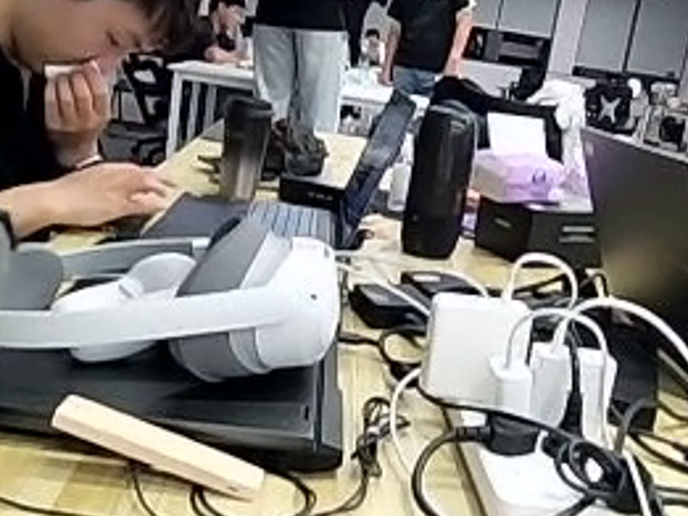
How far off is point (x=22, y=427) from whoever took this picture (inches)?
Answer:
21.6 inches
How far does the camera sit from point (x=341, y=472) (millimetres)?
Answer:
553 millimetres
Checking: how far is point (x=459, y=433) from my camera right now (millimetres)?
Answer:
553 millimetres
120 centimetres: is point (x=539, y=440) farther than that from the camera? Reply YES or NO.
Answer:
NO
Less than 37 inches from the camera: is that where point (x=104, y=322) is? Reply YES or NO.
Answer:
YES
